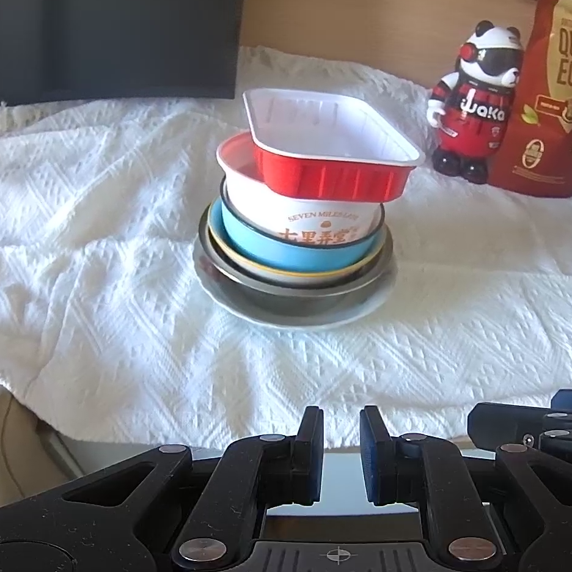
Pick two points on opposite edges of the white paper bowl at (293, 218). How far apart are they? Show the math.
True size ≈ 12.4 cm
Edge pixels: (217, 160), (360, 238)
Size in pixels = √((360 − 217)² + (238 − 160)²) = 163 px
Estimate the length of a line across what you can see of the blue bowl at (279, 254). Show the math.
True size ≈ 11.4 cm
Edge pixels: (223, 228), (364, 256)
Size in pixels = √((364 − 223)² + (256 − 228)²) = 144 px
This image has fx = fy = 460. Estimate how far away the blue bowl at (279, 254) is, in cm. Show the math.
Distance = focal length × true size / size in pixels = 460 × 11.4 / 144 = 36.4 cm
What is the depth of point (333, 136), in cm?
39.7
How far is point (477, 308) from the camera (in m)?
0.450
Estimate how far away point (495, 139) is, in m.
0.594
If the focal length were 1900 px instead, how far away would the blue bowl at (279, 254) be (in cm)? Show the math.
Distance = focal length × true size / size in pixels = 1900 × 11.4 / 144 = 150.4 cm
